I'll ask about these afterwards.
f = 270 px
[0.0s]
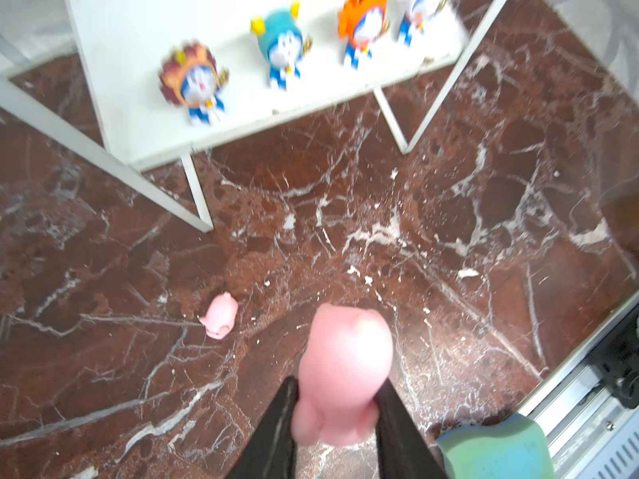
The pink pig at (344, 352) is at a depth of 78 millimetres.
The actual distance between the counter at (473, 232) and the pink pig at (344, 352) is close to 346 millimetres.
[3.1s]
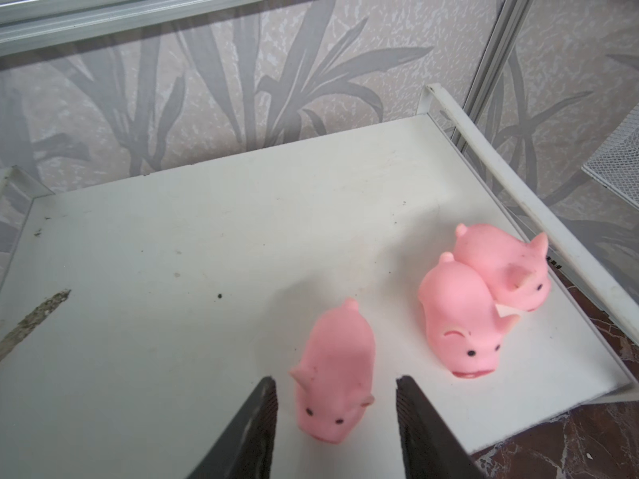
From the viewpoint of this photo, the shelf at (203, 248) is 163 millimetres away.
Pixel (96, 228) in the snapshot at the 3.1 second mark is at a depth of 175 millimetres.
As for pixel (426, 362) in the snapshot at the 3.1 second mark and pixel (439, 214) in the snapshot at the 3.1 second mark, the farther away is pixel (439, 214) in the snapshot at the 3.1 second mark.
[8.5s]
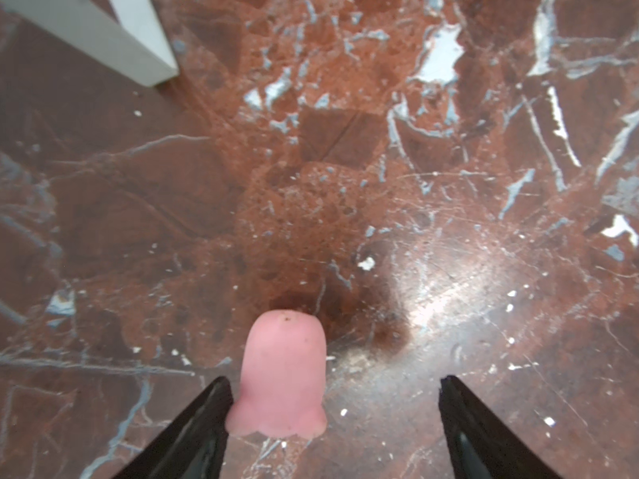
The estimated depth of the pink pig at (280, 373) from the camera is 94 millimetres.
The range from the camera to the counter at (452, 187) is 104 millimetres.
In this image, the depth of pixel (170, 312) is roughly 115 millimetres.
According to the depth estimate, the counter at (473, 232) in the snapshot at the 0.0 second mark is 355 millimetres from the camera.
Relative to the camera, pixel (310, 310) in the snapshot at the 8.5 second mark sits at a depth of 114 millimetres.
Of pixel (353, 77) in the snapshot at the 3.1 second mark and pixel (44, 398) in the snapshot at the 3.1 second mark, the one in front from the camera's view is pixel (44, 398) in the snapshot at the 3.1 second mark.
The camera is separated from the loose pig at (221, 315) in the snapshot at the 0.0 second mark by 309 millimetres.
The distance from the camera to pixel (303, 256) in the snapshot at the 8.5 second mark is 110 millimetres.
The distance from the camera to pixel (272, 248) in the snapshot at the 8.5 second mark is 110 millimetres.
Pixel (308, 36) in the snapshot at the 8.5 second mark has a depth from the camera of 97 millimetres.
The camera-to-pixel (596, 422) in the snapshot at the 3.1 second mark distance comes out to 368 millimetres.
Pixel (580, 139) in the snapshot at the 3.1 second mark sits 444 millimetres from the camera.
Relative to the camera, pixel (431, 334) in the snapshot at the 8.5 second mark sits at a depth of 114 millimetres.
